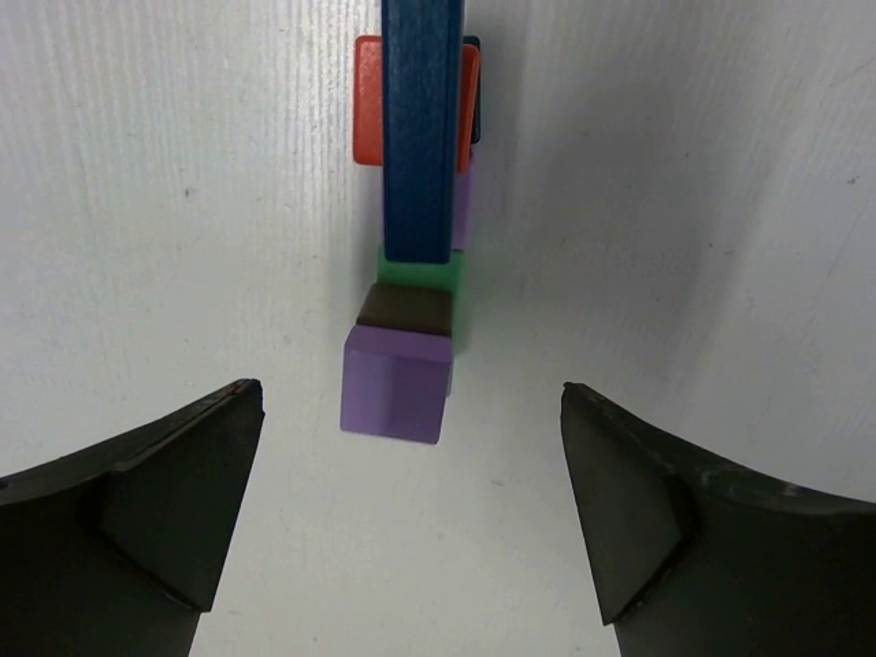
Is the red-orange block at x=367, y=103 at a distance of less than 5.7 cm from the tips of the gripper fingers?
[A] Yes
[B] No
[B]
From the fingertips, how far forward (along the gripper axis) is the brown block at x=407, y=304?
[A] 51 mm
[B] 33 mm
[B]
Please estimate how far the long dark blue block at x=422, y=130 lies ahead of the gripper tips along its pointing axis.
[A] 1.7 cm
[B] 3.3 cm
[A]
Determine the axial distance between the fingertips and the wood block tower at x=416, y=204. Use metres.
0.011 m
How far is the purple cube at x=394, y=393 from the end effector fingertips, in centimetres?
0.7 cm
